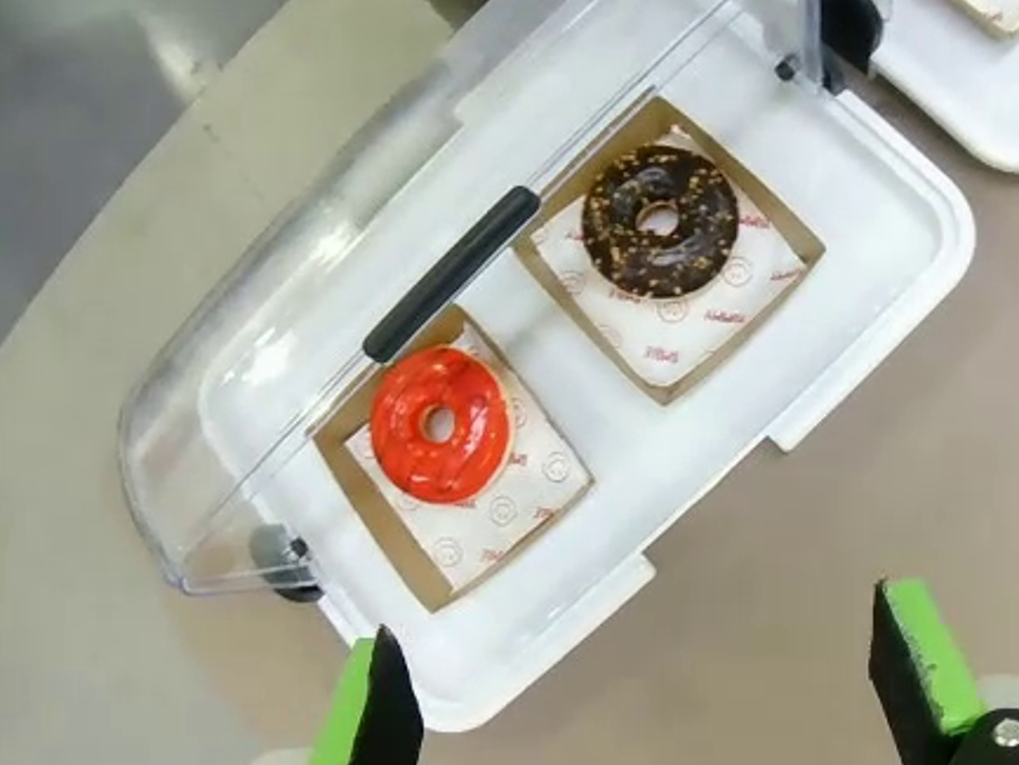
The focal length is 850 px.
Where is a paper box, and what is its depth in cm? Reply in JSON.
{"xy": [664, 347], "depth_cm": 50.6}
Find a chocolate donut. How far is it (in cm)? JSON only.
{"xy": [648, 264], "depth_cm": 50.8}
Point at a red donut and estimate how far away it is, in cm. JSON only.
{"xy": [438, 471], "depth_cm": 48.6}
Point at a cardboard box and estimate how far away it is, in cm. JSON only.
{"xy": [648, 118], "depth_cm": 52.0}
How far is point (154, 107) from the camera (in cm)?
153.1
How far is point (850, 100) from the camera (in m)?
0.499
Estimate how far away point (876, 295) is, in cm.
48.3
